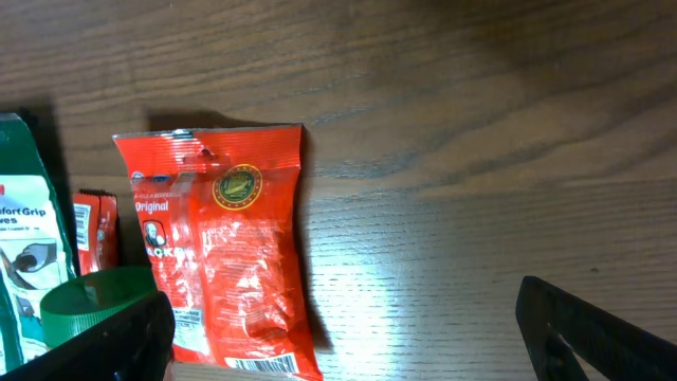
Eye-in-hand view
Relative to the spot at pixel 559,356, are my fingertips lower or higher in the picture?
Higher.
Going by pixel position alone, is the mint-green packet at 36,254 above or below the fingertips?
Above.
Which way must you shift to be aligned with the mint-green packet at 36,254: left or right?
left
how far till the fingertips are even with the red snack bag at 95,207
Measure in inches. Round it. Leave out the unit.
6
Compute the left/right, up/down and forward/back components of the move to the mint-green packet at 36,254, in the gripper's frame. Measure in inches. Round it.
left by 9, down by 3 and forward by 5
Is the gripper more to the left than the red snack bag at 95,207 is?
No.
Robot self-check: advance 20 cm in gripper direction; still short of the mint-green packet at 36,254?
No.
